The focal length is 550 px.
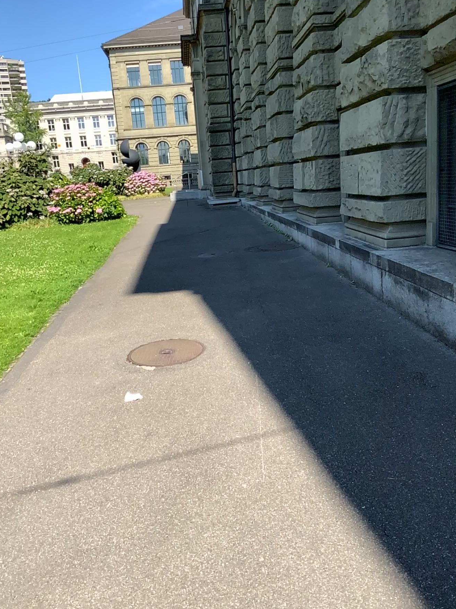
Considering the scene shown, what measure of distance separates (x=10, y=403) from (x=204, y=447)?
5.53 feet

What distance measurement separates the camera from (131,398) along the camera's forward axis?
3830 mm

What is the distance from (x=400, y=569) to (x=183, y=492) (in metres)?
1.07

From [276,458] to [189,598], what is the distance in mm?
1009

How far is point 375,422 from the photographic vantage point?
313cm

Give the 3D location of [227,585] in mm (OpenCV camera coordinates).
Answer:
(-1, 1040, 2049)

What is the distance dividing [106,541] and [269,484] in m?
0.79

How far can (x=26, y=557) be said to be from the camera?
230 cm

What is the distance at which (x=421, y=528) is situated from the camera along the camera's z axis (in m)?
2.22

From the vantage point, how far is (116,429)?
3.38 metres

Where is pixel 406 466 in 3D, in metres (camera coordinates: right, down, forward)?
(0.86, 0.78, 2.66)

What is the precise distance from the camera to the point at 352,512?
237 cm

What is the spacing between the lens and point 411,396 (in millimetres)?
3402

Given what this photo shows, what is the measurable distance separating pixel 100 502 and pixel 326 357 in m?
2.14

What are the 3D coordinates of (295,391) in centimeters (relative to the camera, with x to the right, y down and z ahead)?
(45, 58, 369)

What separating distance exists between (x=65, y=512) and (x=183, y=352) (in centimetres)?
221

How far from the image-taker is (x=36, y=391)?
4.13m

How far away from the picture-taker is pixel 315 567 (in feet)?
6.87
